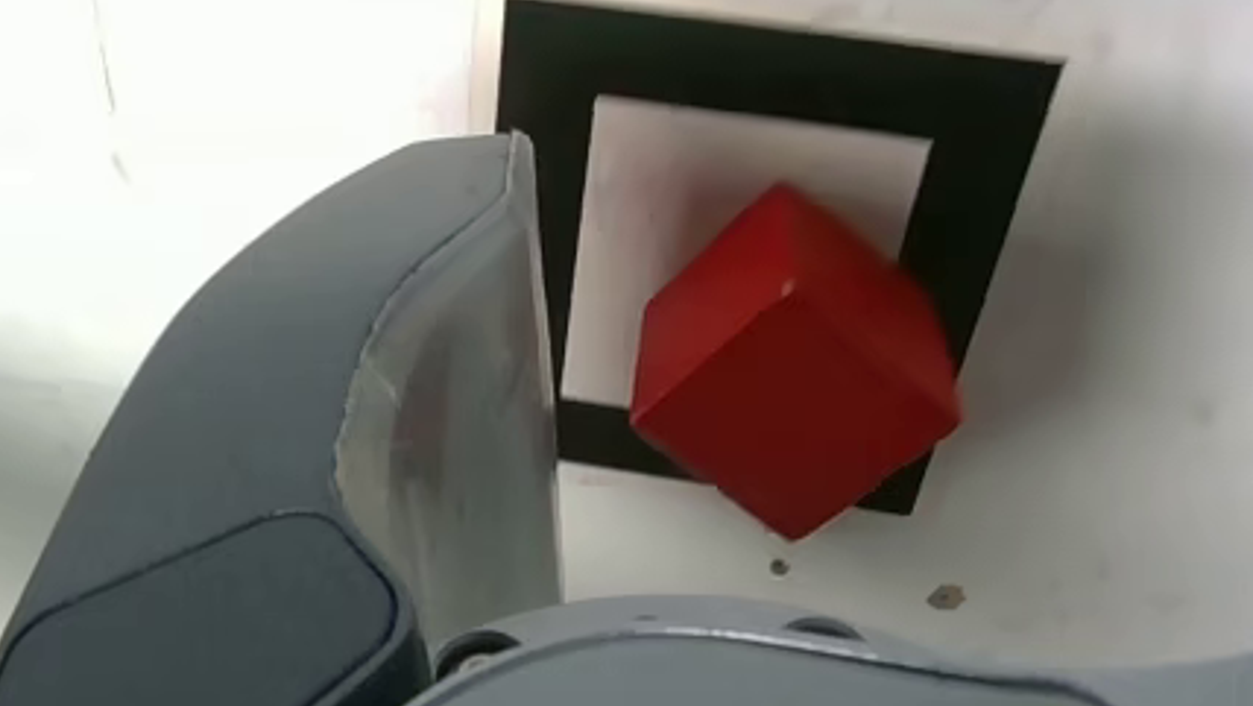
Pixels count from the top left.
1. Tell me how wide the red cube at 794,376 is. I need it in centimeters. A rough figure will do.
To fit around the red cube at 794,376, the fingers should spread 5 cm.
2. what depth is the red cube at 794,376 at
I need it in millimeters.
The z-distance from the camera to the red cube at 794,376 is 188 mm.
